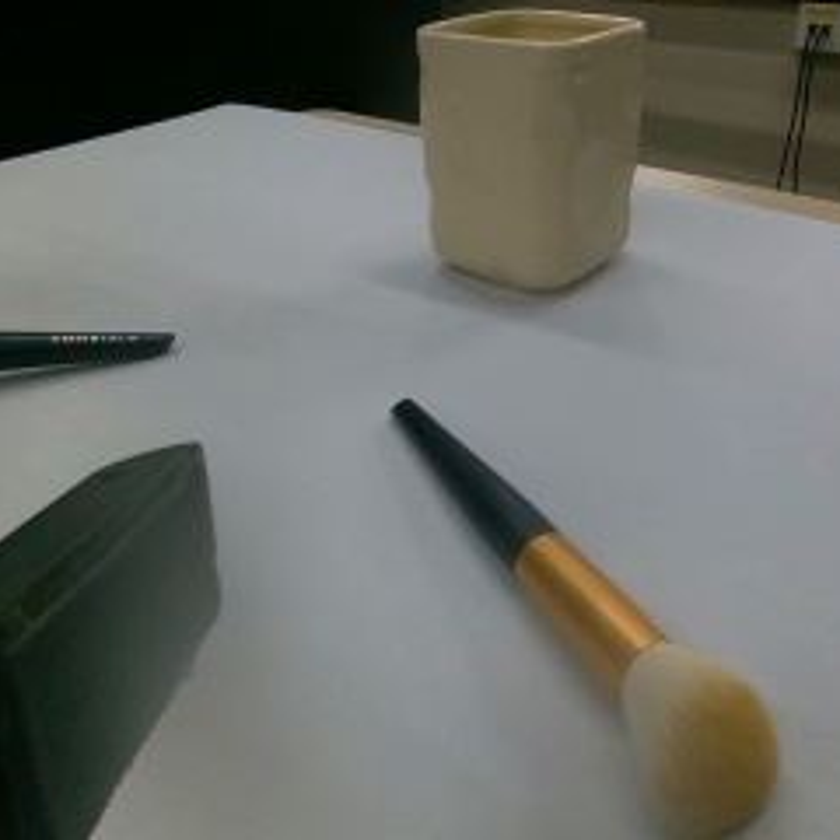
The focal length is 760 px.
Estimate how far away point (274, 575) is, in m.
0.211
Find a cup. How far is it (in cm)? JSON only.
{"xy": [533, 75], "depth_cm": 29.4}
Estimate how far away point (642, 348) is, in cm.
31.3
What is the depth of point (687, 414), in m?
0.273
